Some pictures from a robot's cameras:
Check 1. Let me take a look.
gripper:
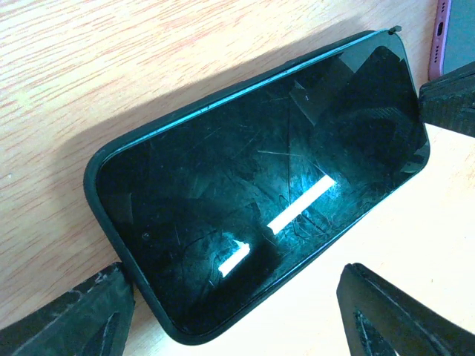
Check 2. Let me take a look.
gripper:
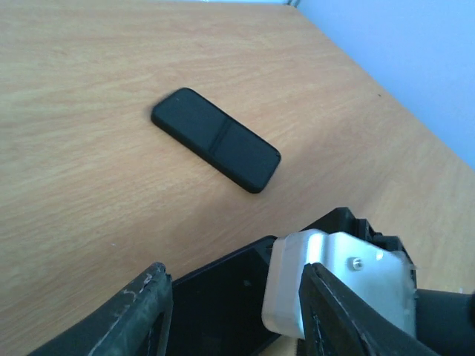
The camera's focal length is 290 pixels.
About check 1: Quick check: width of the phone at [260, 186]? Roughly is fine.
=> 8cm wide.
